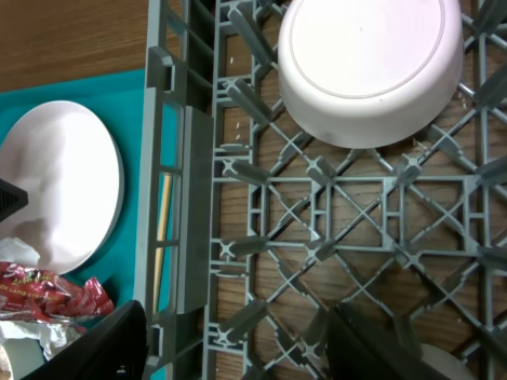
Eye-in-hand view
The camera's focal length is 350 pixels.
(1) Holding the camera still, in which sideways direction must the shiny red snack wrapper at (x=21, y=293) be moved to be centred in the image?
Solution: right
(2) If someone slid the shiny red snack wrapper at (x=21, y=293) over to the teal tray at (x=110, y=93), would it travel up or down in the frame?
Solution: up
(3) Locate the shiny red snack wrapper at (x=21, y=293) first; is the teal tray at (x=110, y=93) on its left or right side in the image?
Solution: right
